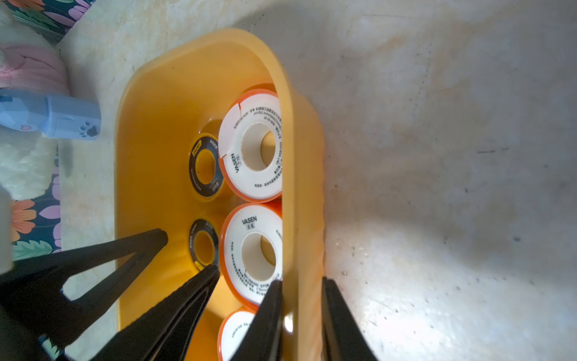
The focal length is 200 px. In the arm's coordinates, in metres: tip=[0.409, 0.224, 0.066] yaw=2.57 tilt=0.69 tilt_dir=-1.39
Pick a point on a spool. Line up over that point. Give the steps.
Spool: pixel (251, 127)
Going straight down, the gripper lands at: (334, 255)
Error right in the image: about -0.049 m
Error up in the image: about 0.084 m
Image right, in the arm's axes = (cos(yaw), sin(yaw)) = (cos(2.57), sin(2.57)) = (-0.841, 0.541)
Image up, in the arm's axes = (-sin(yaw), cos(yaw)) = (-0.541, -0.841)
Move = error right * image right + error up * image up = -0.049 * (-0.841, 0.541) + 0.084 * (-0.541, -0.841) = (-0.004, -0.097) m
New position = tip + move = (0.409, 0.224) + (-0.004, -0.097) = (0.405, 0.127) m
Length of the move = sqrt((-0.004)^2 + (-0.097)^2) = 0.097 m
Already lined up (within 0.02 m)? 0.097 >= 0.02, so no
